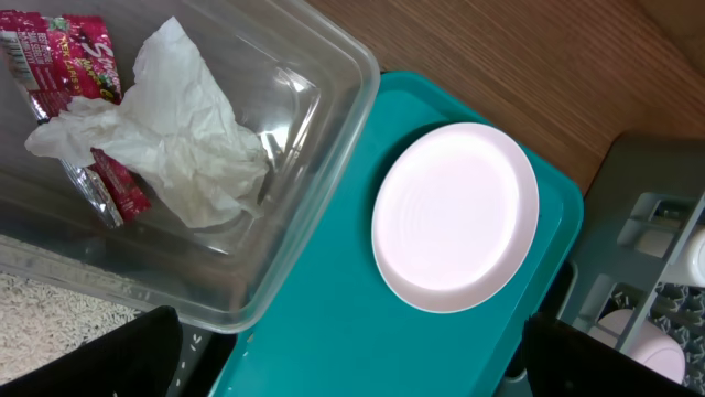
Question: Which one is farther, camera-wise: the surface at x=82, y=24 or the surface at x=31, y=335?
Answer: The surface at x=31, y=335

Question: What distance separates the surface at x=136, y=98 from the surface at x=376, y=302?
Answer: Approx. 26.5 centimeters

Question: Need depth of the surface at x=268, y=137 from the camera.
Answer: Approx. 29.2 centimeters

Question: What distance is the surface at x=84, y=186 from the camera at?
Answer: Approx. 22.2 centimeters

